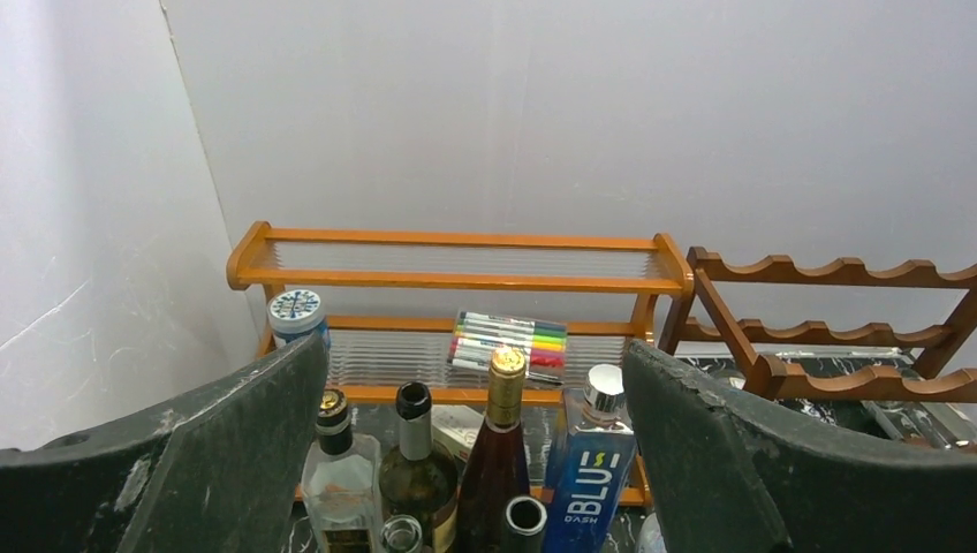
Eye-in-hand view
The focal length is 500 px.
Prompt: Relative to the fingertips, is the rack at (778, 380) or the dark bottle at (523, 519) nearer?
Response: The dark bottle.

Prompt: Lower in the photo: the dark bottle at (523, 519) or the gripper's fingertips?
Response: The dark bottle at (523, 519).

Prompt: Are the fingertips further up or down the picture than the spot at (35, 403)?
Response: Up.

